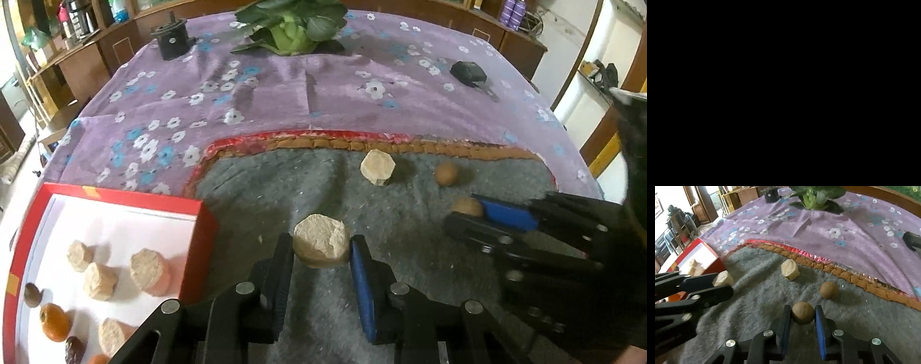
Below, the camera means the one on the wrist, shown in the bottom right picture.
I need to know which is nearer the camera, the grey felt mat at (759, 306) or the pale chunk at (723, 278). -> It looks like the pale chunk is nearer.
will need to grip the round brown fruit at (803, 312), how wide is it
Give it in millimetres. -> It's about 21 millimetres across.
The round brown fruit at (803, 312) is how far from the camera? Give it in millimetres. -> 107 millimetres, roughly.
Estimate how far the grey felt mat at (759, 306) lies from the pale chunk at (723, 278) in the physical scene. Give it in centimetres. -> About 5.7 centimetres.
